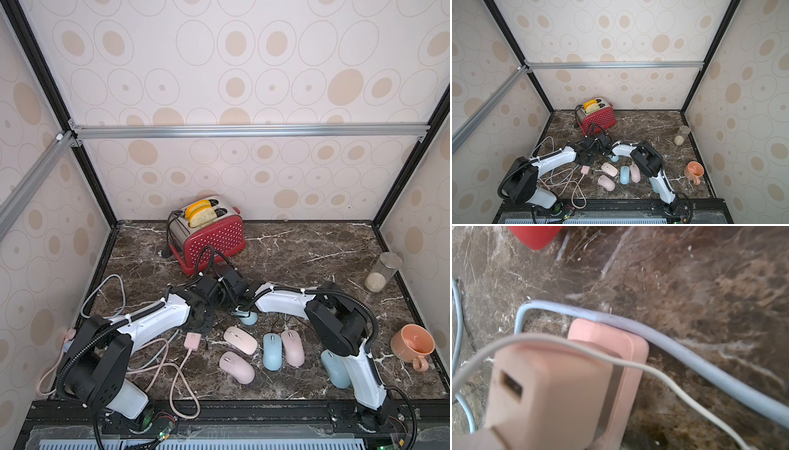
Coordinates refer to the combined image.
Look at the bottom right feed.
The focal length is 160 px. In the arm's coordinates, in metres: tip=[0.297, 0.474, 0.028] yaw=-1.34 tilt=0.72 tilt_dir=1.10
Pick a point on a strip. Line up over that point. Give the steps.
Strip: at (629, 382)
Going straight down, the gripper lands at: (610, 443)
Error right in the image ≈ 0.011 m
Error up in the image ≈ 0.035 m
Image right, in the arm's axes = (cos(yaw), sin(yaw)) = (cos(-1.34), sin(-1.34)) = (0.229, -0.973)
Image up, in the arm's axes = (-sin(yaw), cos(yaw)) = (0.973, 0.229)
Move = error right * image right + error up * image up = 0.011 * (0.229, -0.973) + 0.035 * (0.973, 0.229) = (0.037, -0.003) m
Target = tip + move = (0.297, 0.474) + (0.037, -0.003) = (0.334, 0.471) m
Distance to move = sqrt(0.037^2 + (-0.003)^2) = 0.037 m
Lined up to begin with (within 0.02 m)? 0.037 >= 0.02, so no
